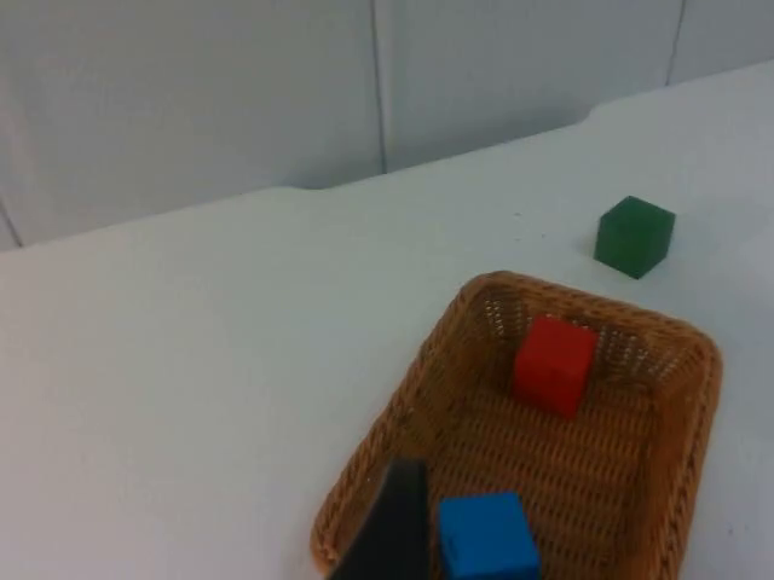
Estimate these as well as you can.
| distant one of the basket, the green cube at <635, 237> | green cube |
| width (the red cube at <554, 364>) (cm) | 5.1 |
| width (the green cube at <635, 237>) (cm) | 7.4 |
